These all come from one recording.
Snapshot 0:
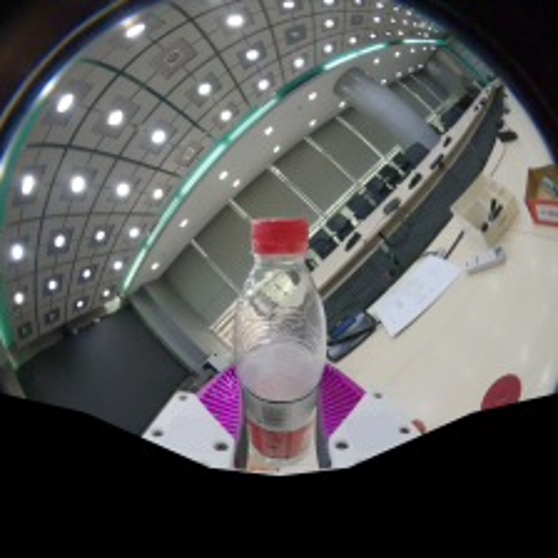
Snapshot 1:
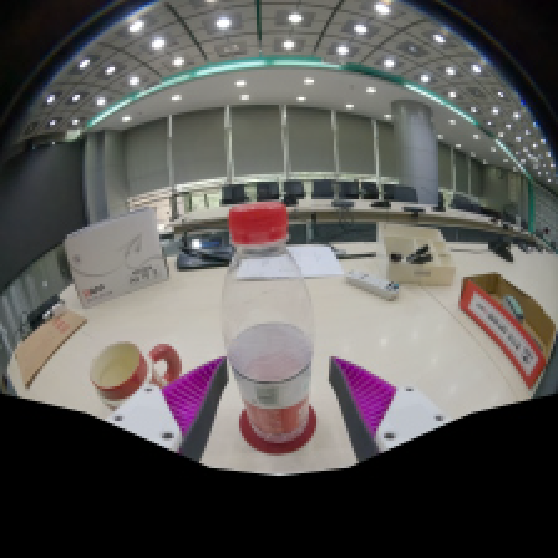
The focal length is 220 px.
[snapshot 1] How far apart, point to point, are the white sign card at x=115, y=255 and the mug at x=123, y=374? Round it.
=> 45 centimeters
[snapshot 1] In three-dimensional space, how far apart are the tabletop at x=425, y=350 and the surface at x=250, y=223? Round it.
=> 34 centimeters
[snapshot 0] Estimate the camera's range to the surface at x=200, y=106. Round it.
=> 173 centimeters
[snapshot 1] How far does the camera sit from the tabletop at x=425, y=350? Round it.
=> 28 centimeters
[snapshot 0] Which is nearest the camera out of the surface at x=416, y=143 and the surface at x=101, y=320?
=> The surface at x=416, y=143
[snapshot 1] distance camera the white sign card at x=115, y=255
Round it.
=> 46 centimeters
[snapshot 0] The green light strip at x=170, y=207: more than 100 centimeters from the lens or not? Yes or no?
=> Yes
